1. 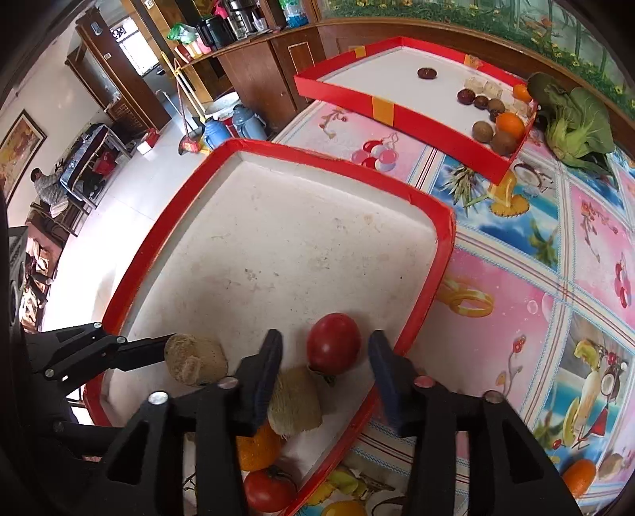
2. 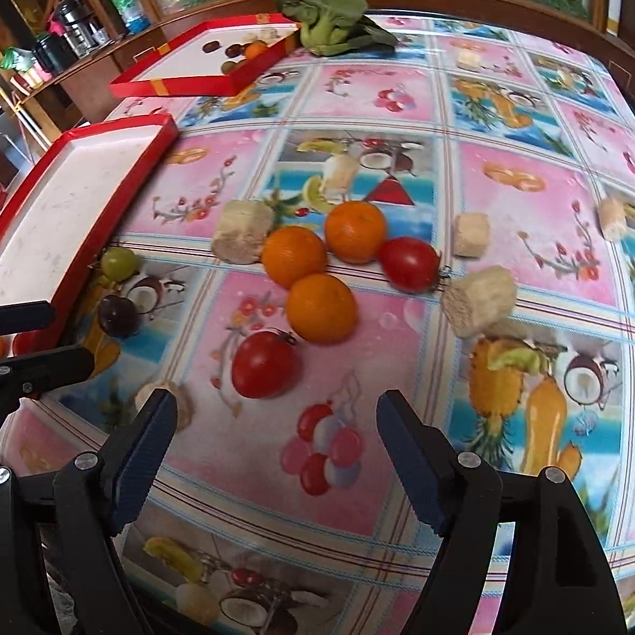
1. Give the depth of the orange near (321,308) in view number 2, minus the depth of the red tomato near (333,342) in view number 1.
3.4 centimeters
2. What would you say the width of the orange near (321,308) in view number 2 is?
3.5 centimeters
